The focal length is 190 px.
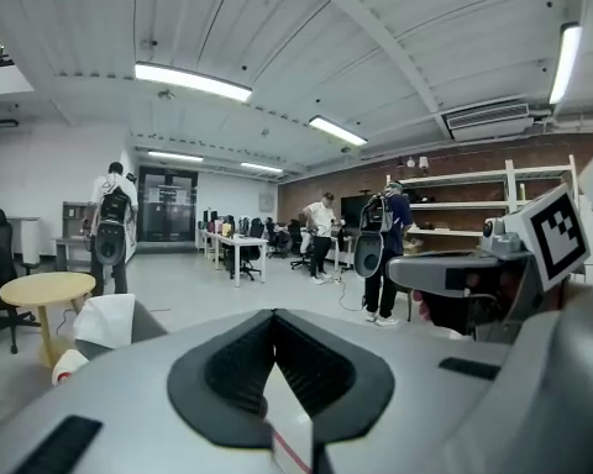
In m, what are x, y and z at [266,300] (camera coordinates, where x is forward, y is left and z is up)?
(2.543, 0.406, -0.894)

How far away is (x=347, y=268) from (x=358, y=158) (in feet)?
8.39

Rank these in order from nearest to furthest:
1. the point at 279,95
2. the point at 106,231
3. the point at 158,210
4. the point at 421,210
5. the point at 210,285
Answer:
1. the point at 106,231
2. the point at 279,95
3. the point at 210,285
4. the point at 421,210
5. the point at 158,210

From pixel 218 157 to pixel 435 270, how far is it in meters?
4.78

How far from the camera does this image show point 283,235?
5144 mm

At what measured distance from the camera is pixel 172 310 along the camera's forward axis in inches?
74.16

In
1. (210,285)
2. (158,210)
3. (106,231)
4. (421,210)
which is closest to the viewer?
(106,231)

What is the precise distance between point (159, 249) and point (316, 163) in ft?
17.49

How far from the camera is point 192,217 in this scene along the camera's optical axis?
5.06m

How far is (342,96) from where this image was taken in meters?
2.17

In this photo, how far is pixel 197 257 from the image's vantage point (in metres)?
4.60

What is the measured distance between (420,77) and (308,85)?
1389mm

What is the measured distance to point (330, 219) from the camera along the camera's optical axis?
339.8 cm

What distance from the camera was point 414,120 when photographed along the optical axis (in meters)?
2.54

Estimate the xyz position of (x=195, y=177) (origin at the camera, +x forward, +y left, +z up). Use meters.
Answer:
(4.897, 2.999, 1.775)

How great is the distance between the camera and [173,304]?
2025 millimetres

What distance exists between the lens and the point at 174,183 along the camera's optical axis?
15.158 feet

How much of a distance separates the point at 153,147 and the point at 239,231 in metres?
2.78

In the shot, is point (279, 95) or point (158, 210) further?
point (158, 210)

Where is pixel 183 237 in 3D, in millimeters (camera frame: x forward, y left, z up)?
(5012, 3381, -77)

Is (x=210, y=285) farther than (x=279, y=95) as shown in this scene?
Yes

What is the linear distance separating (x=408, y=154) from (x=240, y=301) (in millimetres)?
4082

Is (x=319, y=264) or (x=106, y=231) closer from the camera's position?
(x=106, y=231)
